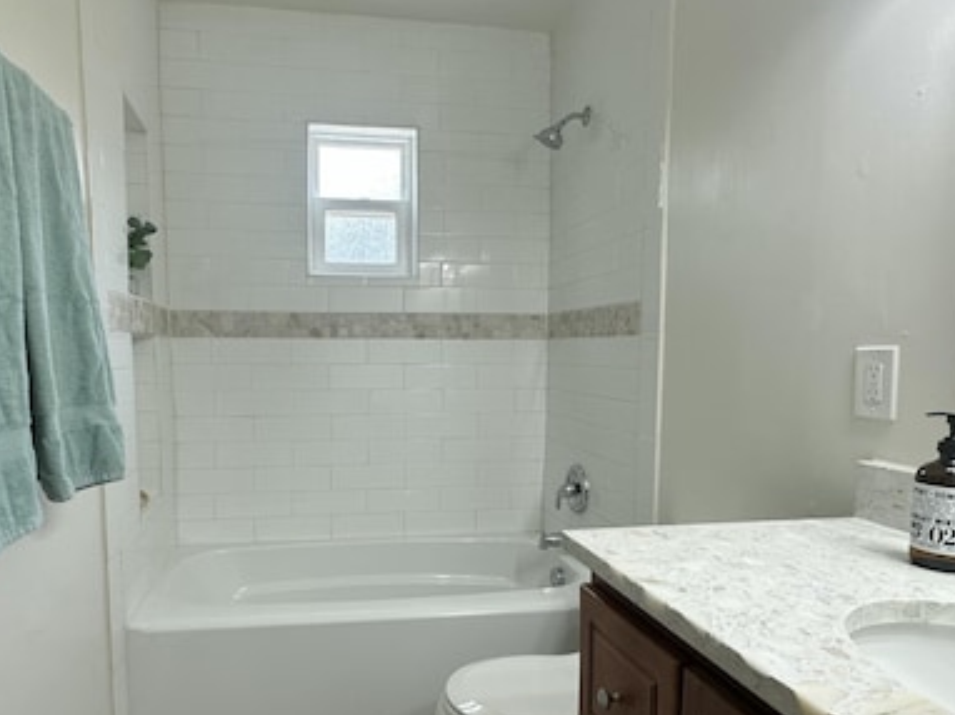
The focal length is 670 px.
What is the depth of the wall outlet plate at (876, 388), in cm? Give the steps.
Edge pixels: (878, 344), (876, 421)
Real size ~ 13.7 cm
Apparent size = sqrt((878 - 876)**2 + (421 - 344)**2) = 77 px
Distance = focal length * real size / apparent size = 670 * 13.7 / 77 = 119.2 cm
